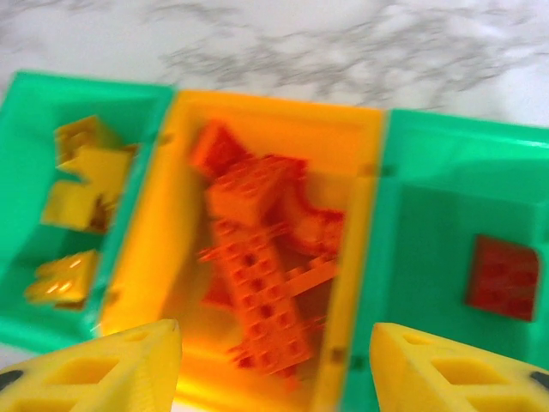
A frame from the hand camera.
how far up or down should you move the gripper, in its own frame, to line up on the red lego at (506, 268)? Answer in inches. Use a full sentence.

The up/down move of the end effector in its own frame that lines it up with the red lego at (506, 268) is 1.7 inches down.

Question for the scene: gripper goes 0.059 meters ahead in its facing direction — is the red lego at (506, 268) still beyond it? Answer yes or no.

yes

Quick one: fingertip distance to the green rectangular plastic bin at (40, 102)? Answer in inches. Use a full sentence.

The green rectangular plastic bin at (40, 102) sits 9.3 inches from the gripper's fingertips.

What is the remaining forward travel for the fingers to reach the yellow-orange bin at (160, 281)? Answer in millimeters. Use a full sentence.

The approach-axis offset between the TCP and the yellow-orange bin at (160, 281) is 93 millimeters.

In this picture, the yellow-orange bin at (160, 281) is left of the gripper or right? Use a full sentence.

Relative to the gripper, the yellow-orange bin at (160, 281) is on the left.

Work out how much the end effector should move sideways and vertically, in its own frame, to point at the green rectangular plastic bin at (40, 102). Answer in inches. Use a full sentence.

Aligning the claw with the green rectangular plastic bin at (40, 102) in the tool frame takes 6.4 inches left and 1.7 inches up.

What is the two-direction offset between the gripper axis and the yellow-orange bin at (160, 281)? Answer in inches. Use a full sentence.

To center the yellow-orange bin at (160, 281) on the tool axis, the gripper moves 2.7 inches left and 2.0 inches down.

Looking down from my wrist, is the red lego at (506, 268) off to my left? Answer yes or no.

no

